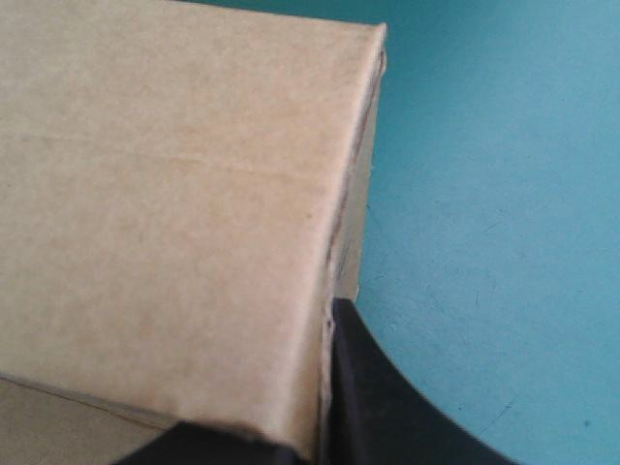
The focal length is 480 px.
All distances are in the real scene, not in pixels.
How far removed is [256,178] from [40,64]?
2.33 inches

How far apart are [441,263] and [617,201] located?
3.99 inches

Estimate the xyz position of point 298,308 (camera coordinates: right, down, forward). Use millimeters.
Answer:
(-2, 16, 77)

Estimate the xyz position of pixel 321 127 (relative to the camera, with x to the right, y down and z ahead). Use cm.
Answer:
(0.2, -1.7, 9.7)

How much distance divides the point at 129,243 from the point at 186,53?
4.9cm

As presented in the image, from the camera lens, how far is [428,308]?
0.846ft

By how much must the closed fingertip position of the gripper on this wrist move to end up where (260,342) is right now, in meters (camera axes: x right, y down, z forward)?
(-0.009, -0.012, -0.049)

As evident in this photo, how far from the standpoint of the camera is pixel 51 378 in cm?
7.2

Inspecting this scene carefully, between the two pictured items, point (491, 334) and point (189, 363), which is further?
point (491, 334)

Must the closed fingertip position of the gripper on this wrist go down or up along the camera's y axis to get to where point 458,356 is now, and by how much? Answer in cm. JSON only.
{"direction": "down", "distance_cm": 4.4}

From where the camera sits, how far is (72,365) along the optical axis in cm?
7.3

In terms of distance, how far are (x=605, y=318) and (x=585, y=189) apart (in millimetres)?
70

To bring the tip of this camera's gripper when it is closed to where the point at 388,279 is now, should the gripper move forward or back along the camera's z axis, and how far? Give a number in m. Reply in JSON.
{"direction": "forward", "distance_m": 0.142}

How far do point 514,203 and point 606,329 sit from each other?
78 millimetres

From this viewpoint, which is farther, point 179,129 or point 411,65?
point 411,65

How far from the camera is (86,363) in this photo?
0.239 ft

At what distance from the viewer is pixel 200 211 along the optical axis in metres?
0.086

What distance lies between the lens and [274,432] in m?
0.065

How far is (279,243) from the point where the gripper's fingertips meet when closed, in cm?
4.8

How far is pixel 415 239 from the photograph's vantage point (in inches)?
10.62

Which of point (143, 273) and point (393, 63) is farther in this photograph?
point (393, 63)

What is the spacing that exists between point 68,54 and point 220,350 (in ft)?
0.257

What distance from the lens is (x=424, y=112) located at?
29.2cm

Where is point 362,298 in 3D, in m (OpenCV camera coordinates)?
(0.030, 0.049, 0.263)

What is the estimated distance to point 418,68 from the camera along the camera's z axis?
11.87 inches
